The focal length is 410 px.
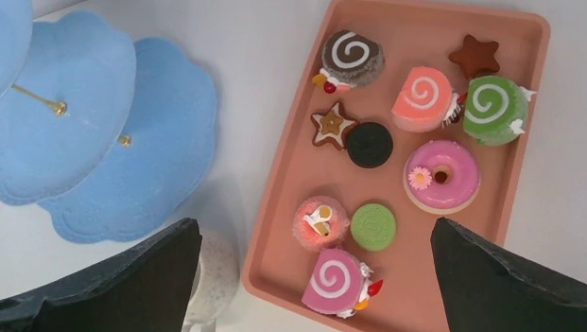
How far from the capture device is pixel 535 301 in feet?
0.25

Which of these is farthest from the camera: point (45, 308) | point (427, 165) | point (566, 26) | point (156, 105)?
point (156, 105)

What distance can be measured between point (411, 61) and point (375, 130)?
89 mm

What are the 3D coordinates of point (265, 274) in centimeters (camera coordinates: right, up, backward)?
(-2.8, -11.0, -41.2)

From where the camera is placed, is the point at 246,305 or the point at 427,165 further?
the point at 246,305

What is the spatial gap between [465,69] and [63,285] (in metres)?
0.41

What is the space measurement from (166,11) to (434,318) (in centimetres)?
49.9

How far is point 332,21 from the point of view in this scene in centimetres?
45.6

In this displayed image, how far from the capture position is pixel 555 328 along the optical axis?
0.07 m

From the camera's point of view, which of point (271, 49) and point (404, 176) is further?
point (271, 49)

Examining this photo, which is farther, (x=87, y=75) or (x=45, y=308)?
(x=87, y=75)

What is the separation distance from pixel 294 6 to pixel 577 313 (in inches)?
19.78

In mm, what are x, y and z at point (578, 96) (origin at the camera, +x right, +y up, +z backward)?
(288, 70, -394)

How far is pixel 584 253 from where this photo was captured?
35.5 cm

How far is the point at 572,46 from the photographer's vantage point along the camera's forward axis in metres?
0.41

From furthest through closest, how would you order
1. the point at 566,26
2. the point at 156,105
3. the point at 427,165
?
1. the point at 156,105
2. the point at 566,26
3. the point at 427,165

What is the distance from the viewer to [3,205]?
0.55 meters

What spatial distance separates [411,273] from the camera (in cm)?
38.1

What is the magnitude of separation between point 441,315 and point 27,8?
430 mm

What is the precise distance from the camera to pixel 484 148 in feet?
1.28

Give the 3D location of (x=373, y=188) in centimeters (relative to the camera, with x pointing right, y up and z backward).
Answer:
(8.2, -2.3, -41.1)

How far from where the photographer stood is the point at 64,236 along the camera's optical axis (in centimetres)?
49.5

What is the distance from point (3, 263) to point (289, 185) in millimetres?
387
